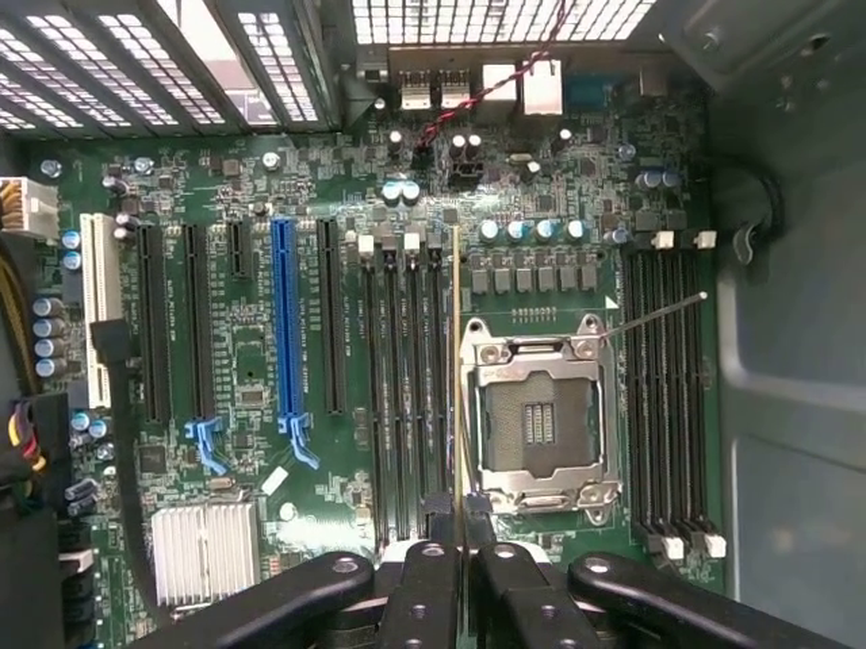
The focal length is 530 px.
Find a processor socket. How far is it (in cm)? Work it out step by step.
Pixel: (539, 402)
Edge pixels: (536, 335), (545, 511)
Size in the image = sqrt((545 - 536)^2 + (511 - 335)^2) = 176 px
Actual size: about 8.3 cm
Distance = focal length * actual size / size in the image = 530 * 8.3 / 176 = 25.0 cm
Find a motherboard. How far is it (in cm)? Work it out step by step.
Pixel: (374, 327)
Edge pixels: (69, 396), (715, 341)
Size in the image = sqrt((715 - 69)^2 + (396 - 341)^2) = 648 px
Actual size: about 30.8 cm
Distance = focal length * actual size / size in the image = 530 * 30.8 / 648 = 25.2 cm
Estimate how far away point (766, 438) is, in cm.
23.4
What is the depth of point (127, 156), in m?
0.246
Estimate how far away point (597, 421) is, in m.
0.256
